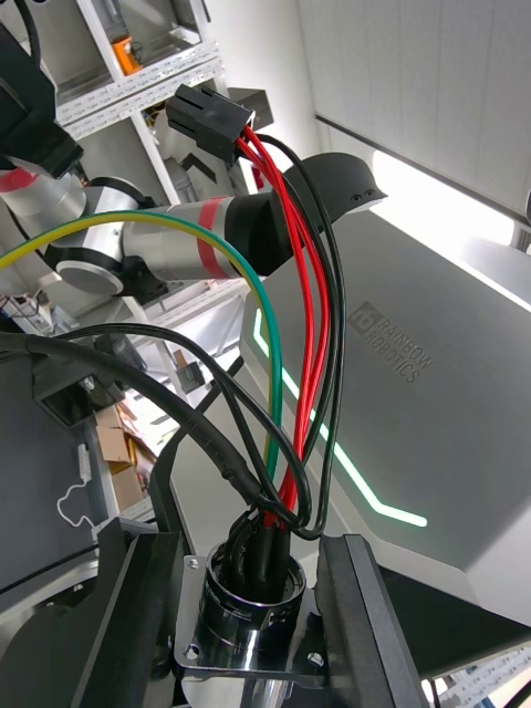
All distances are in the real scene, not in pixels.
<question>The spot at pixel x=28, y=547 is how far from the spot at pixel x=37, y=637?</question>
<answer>1.91 metres</answer>
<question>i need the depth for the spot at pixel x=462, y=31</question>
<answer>2.04 metres</answer>
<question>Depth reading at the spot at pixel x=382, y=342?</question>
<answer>0.24 metres</answer>
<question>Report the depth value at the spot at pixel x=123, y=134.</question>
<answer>2.64 metres</answer>
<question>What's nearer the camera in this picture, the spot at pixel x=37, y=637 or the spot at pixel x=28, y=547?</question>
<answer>The spot at pixel x=37, y=637</answer>
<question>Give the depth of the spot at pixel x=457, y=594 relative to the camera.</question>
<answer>0.17 metres</answer>
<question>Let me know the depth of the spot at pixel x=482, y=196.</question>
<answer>2.42 metres</answer>
